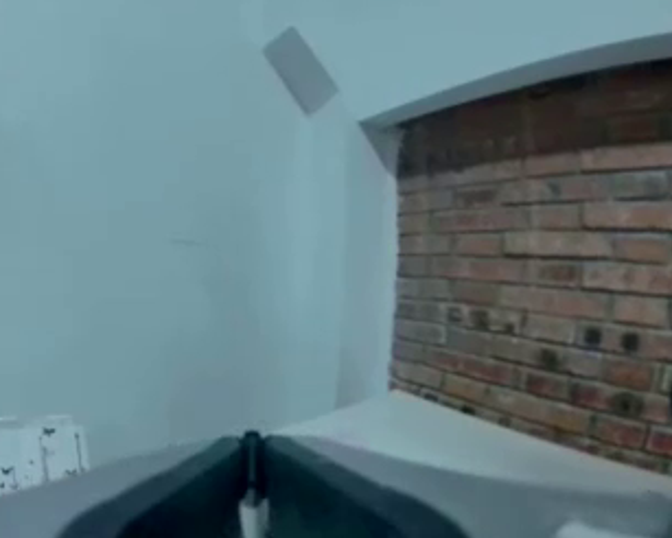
How far does the spot at (401, 162) lie from the point of view of this shot, in m? No need to be exact. Format: JSON -> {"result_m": 0.96}
For this image, determine the depth of the spot at (219, 121). Measure in m. No need to be exact. Format: JSON -> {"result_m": 0.74}
Identify the one closer to the camera: the spot at (239, 377) or the spot at (145, 364). Format: JSON -> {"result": "spot at (145, 364)"}
